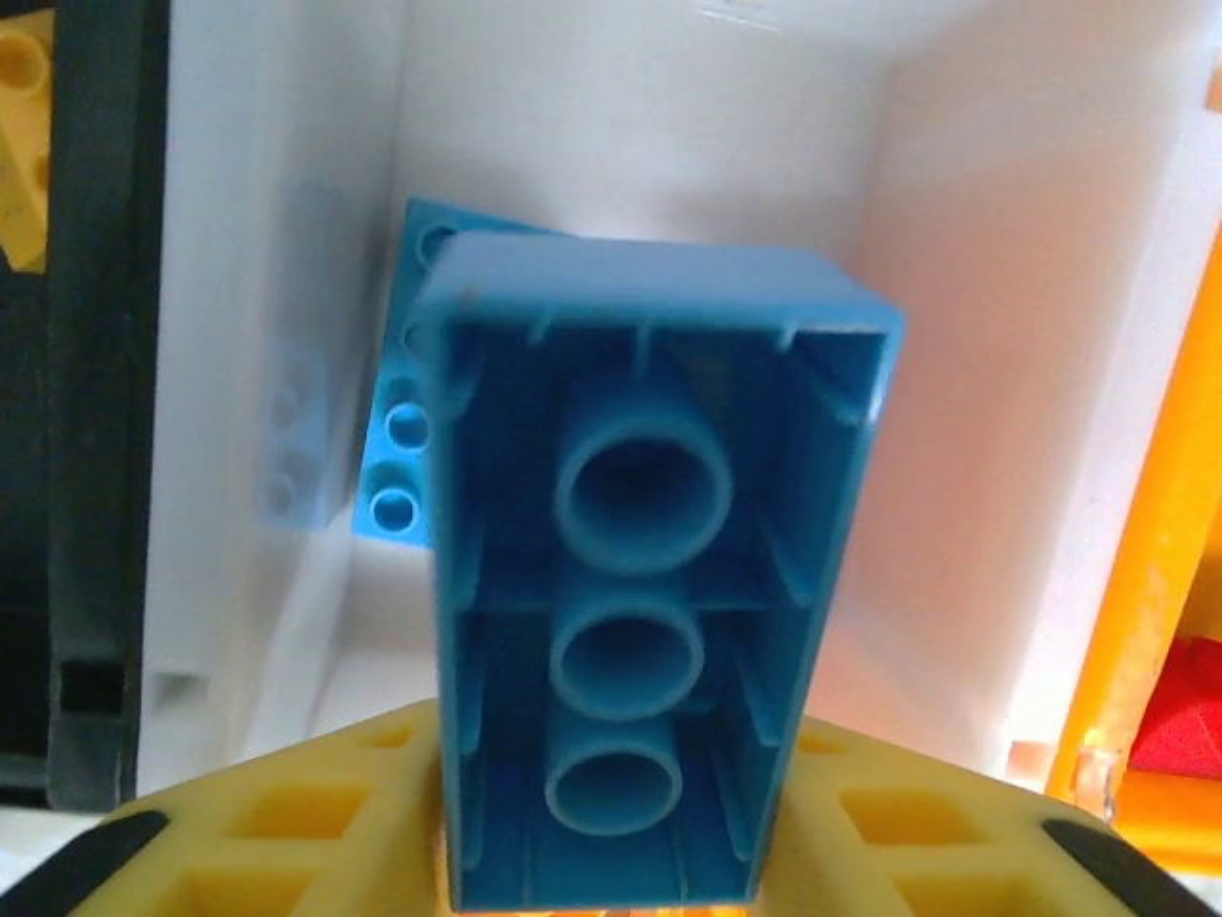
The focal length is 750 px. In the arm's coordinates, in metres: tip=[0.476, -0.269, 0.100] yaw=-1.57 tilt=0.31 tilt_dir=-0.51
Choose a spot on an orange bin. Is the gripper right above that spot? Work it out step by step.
Orange bin: pixel (1165, 574)
Going straight down, the gripper lands at: (604, 739)
Gap right in the image ≈ 0.075 m
Gap up in the image ≈ 0.018 m
Image right, in the arm's axes = (cos(yaw), sin(yaw)) = (cos(-1.57), sin(-1.57)) = (0.001, -1.000)
Image up, in the arm's axes = (-sin(yaw), cos(yaw)) = (1.000, 0.001)
Move = gap right × image right + gap up × image up = 0.075 × (0.001, -1.000) + 0.018 × (1.000, 0.001) = (0.018, -0.075) m
Target = tip + move = (0.476, -0.269) + (0.018, -0.075) = (0.494, -0.344) m
Distance to move = √(0.018² + (-0.075)²) = 0.077 m
Lined up (within 0.02 m)? 0.077 ≥ 0.02, so no
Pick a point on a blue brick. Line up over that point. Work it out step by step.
Blue brick: pixel (640, 631)
Going straight down, the gripper lands at: (604, 739)
Gap right in the image ≈ 0.001 m
Gap up in the image ≈ 0.021 m
Image right, in the arm's axes = (cos(yaw), sin(yaw)) = (cos(-1.57), sin(-1.57)) = (0.001, -1.000)
Image up, in the arm's axes = (-sin(yaw), cos(yaw)) = (1.000, 0.001)
Move = gap right × image right + gap up × image up = 0.001 × (0.001, -1.000) + 0.021 × (1.000, 0.001) = (0.021, -0.001) m
Target = tip + move = (0.476, -0.269) + (0.021, -0.001) = (0.497, -0.270) m
Distance to move = √(0.021² + (-0.001)²) = 0.021 m
Already lined up (within 0.02 m)? 0.021 ≥ 0.02, so no
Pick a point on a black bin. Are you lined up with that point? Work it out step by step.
Black bin: pixel (96, 476)
Going straight down, the gripper lands at: (604, 739)
Gap right in the image ≈ -0.056 m
Gap up in the image ≈ 0.034 m
Image right, in the arm's axes = (cos(yaw), sin(yaw)) = (cos(-1.57), sin(-1.57)) = (0.001, -1.000)
Image up, in the arm's axes = (-sin(yaw), cos(yaw)) = (1.000, 0.001)
Move = gap right × image right + gap up × image up = -0.056 × (0.001, -1.000) + 0.034 × (1.000, 0.001) = (0.034, 0.056) m
Target = tip + move = (0.476, -0.269) + (0.034, 0.056) = (0.510, -0.213) m
Distance to move = √(0.034² + 0.056²) = 0.066 m
Lined up (within 0.02 m)? 0.066 ≥ 0.02, so no
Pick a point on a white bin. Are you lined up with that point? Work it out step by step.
White bin: pixel (953, 383)
Going straight down, the gripper lands at: (604, 739)
Gap right in the image ≈ 0.064 m
Gap up in the image ≈ 0.041 m
Image right, in the arm's axes = (cos(yaw), sin(yaw)) = (cos(-1.57), sin(-1.57)) = (0.001, -1.000)
Image up, in the arm's axes = (-sin(yaw), cos(yaw)) = (1.000, 0.001)
Move = gap right × image right + gap up × image up = 0.064 × (0.001, -1.000) + 0.041 × (1.000, 0.001) = (0.041, -0.064) m
Target = tip + move = (0.476, -0.269) + (0.041, -0.064) = (0.517, -0.333) m
Distance to move = √(0.041² + (-0.064)²) = 0.076 m
Lined up (within 0.02 m)? 0.076 ≥ 0.02, so no
